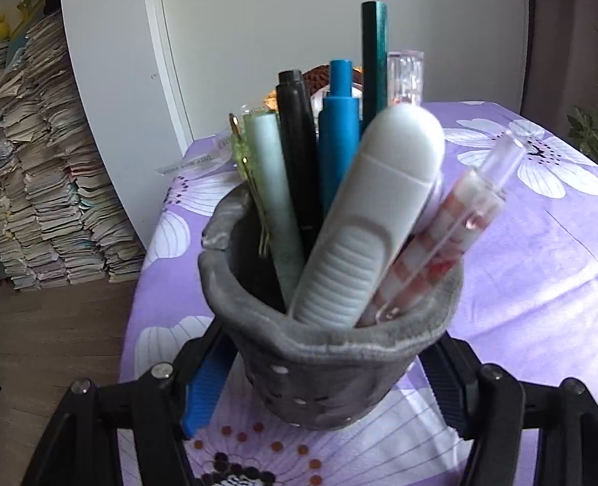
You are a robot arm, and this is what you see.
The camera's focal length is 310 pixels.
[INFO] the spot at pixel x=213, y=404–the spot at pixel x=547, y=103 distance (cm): 114.5
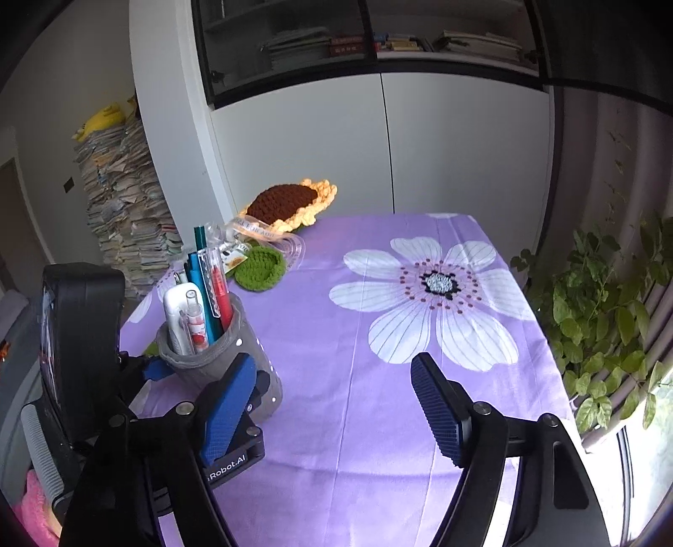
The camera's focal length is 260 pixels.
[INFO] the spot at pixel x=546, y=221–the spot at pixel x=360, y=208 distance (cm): 65.7
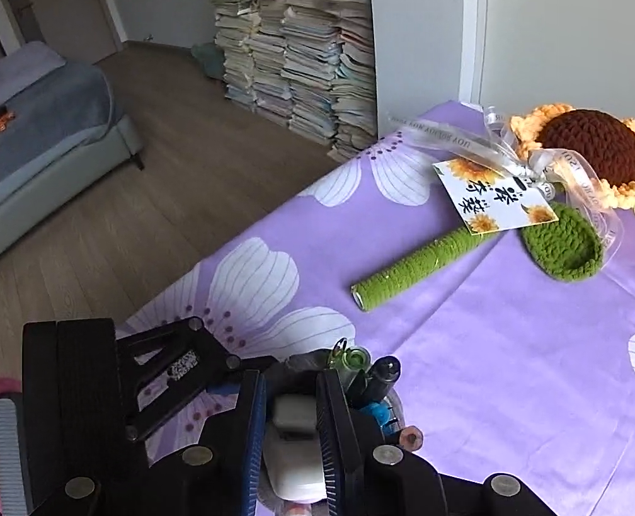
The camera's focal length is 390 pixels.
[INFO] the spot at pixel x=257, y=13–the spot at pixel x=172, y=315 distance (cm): 131.3
